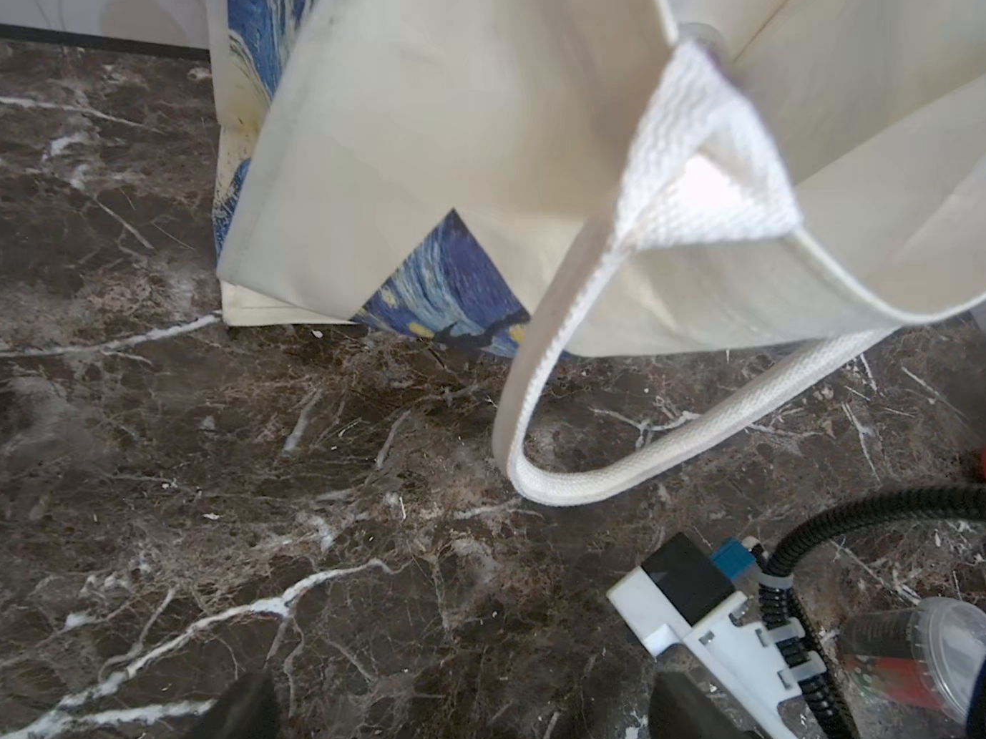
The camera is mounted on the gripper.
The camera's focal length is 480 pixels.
[INFO] sideways and up-down end effector shift to the canvas bag at (514,177): right by 14 millimeters; up by 85 millimeters
[INFO] axial distance tip to the ribbed white strap at (705,189): 30 millimeters
[INFO] horizontal and vertical gripper correction for the ribbed white strap at (705,189): right by 42 millimeters; up by 85 millimeters
[INFO] forward gap from the fingertips along the approach axis to the canvas bag at (514,177): 85 millimeters
